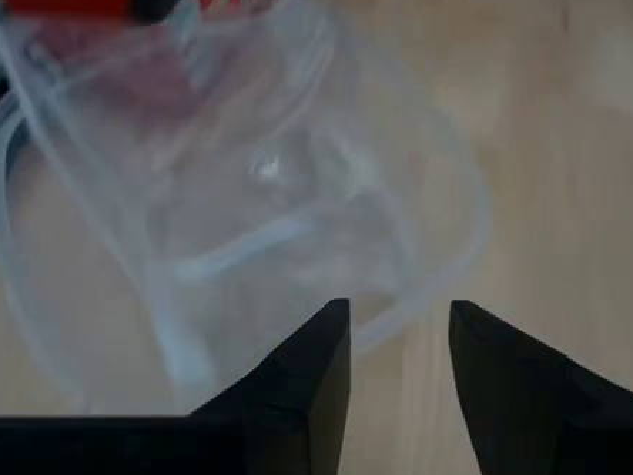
sensor-to-surface at (280,365) distance	72 mm
closest between the surface at (552,60) and the surface at (218,198)	the surface at (218,198)
nearer of the surface at (417,445) and the surface at (449,156)	the surface at (417,445)
the surface at (449,156) → the surface at (417,445) length	149 mm
